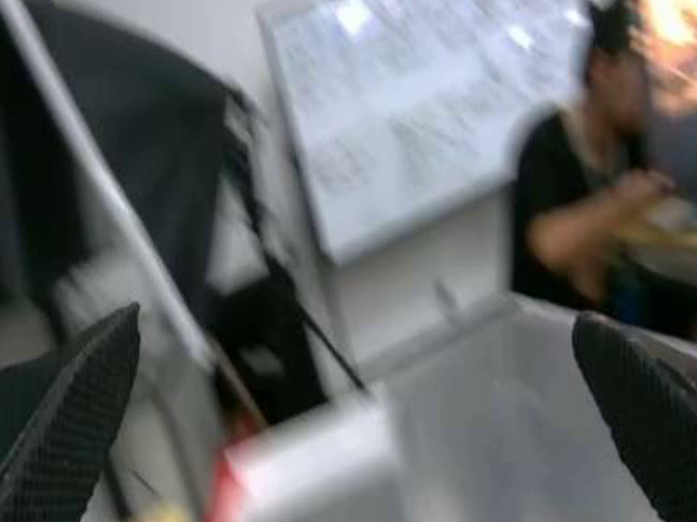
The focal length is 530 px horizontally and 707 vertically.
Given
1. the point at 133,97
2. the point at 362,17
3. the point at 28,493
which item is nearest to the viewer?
the point at 28,493

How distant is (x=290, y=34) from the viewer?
2316 millimetres

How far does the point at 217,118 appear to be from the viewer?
122.9cm

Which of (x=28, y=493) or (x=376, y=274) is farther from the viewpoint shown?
(x=376, y=274)

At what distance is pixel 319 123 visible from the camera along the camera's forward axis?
234.5cm

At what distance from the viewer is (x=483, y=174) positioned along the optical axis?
2.520m

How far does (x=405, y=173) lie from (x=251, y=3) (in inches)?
35.22

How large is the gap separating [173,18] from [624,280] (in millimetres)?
1928

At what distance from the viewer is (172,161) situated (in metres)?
1.150

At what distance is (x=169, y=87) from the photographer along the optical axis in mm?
1178

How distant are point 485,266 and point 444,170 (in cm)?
53.1

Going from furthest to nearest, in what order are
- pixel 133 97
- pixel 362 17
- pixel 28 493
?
pixel 362 17, pixel 133 97, pixel 28 493

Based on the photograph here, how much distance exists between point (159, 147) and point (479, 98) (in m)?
1.710

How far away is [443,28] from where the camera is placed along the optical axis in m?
2.409

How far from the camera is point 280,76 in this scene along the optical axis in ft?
7.594

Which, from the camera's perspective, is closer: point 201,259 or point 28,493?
point 28,493

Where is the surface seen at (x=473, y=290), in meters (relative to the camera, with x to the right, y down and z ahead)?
(0.650, 0.118, 2.794)

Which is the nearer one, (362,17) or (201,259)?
(201,259)

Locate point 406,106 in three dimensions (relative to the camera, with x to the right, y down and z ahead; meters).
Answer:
(0.257, -0.517, 2.406)

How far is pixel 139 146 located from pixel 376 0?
1.530m

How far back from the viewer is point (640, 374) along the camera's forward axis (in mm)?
101

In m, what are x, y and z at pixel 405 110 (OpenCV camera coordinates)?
(0.253, -0.503, 2.407)
